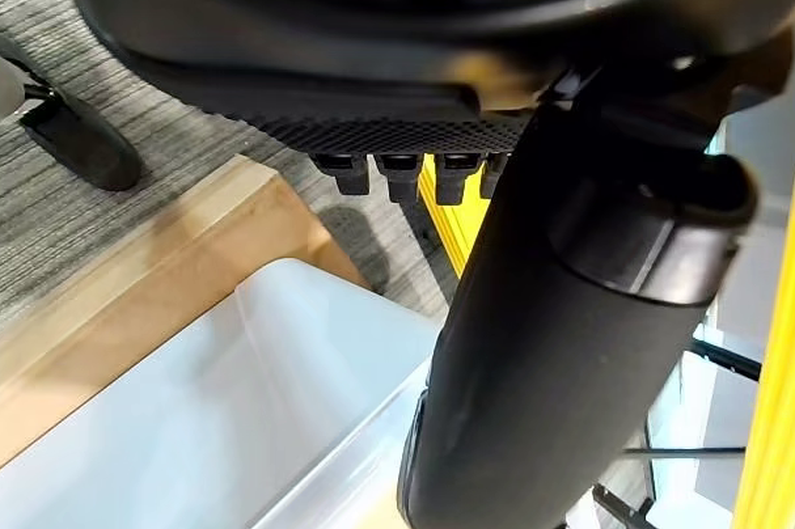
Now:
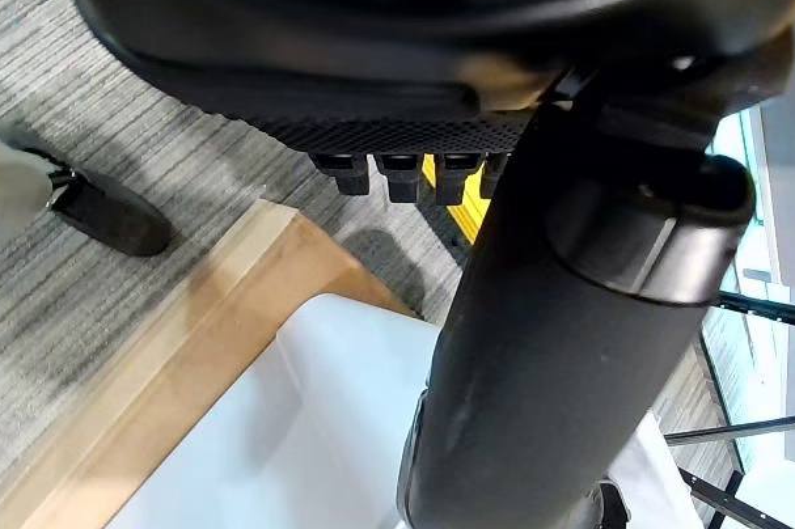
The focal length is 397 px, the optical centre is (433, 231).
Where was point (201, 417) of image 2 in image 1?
[145, 356]
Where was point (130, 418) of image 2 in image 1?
[72, 346]
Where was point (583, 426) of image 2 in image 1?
on the gripper
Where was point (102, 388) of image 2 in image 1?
[45, 314]
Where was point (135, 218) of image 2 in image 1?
[108, 149]
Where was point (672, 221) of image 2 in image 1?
on the gripper
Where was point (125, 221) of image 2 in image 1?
[97, 151]
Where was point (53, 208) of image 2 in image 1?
[22, 123]
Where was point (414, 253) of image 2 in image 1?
[384, 238]
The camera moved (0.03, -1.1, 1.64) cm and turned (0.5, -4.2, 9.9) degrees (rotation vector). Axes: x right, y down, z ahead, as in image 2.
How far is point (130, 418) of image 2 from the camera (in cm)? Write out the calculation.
Same point in image 1: (72, 346)
Lens distortion: small
Corrected for the turn = (72, 346) rotated by (-0.5, 4.2, -9.9) degrees = (144, 398)
Parallax in y = 398 - 418 = -20 px
Pixels from centre = 398 - 231 = 167 px
Depth = (focal length * move down - pixels from centre * move ahead) / parallax = (397 * (-1.1) - 167 * 1.64) / (-20) = (-436.7 - 273.88) / (-20) = -710.58 / (-20) = 35.5 cm
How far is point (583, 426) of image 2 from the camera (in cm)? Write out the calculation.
Same point in image 1: it moves with the camera, so can't triangulate
Depth ≈ 7.3 cm
